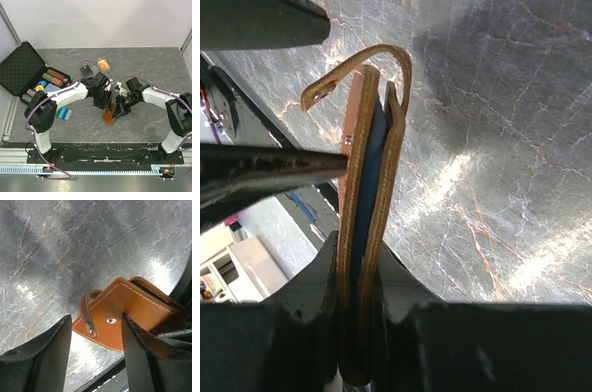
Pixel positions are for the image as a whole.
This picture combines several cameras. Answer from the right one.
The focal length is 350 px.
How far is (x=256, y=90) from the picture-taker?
323 mm

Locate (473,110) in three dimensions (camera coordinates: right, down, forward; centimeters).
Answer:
(3.2, -3.6, 15.1)

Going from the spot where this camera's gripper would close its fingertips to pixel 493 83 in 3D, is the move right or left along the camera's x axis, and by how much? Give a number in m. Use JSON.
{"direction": "right", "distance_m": 0.053}

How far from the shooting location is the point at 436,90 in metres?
0.160

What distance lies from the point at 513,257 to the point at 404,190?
75 millimetres

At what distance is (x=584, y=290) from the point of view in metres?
0.156

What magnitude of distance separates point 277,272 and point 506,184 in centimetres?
60.3

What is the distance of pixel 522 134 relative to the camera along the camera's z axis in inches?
5.51

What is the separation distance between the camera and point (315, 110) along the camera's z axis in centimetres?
25.2

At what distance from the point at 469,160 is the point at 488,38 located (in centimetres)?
5.5

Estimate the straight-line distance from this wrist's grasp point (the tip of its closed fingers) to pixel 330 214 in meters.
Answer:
0.193

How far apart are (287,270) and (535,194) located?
565mm

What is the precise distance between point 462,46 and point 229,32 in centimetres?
8.5

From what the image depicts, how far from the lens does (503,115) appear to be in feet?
0.465

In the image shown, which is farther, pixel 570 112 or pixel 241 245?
pixel 241 245

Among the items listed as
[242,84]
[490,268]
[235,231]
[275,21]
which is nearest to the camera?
[275,21]

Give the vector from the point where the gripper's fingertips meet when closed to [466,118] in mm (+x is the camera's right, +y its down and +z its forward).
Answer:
(47, -51, 8)

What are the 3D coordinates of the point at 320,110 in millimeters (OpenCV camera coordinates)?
(-55, -61, 249)

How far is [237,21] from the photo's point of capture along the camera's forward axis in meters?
0.103

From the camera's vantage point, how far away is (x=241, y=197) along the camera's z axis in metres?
0.101

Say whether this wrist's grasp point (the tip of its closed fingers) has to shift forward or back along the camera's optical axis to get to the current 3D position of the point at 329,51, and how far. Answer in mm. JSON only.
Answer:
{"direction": "forward", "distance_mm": 55}

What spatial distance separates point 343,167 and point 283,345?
0.075 meters

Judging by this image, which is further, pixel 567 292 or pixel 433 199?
pixel 433 199

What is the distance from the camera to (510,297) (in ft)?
0.646

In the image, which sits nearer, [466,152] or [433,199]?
[466,152]

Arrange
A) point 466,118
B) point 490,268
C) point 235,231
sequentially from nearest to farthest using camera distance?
point 466,118 < point 490,268 < point 235,231

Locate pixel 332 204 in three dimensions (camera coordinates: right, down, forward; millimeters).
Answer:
(-59, 8, 322)
